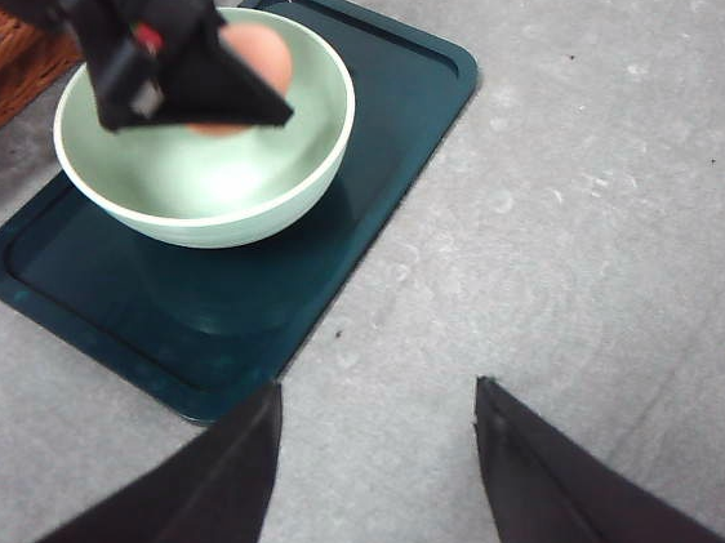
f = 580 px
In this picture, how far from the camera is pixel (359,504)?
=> 24.6 centimetres
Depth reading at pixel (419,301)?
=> 28.9 centimetres
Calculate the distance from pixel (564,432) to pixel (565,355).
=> 3.7 centimetres
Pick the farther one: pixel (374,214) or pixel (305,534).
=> pixel (374,214)
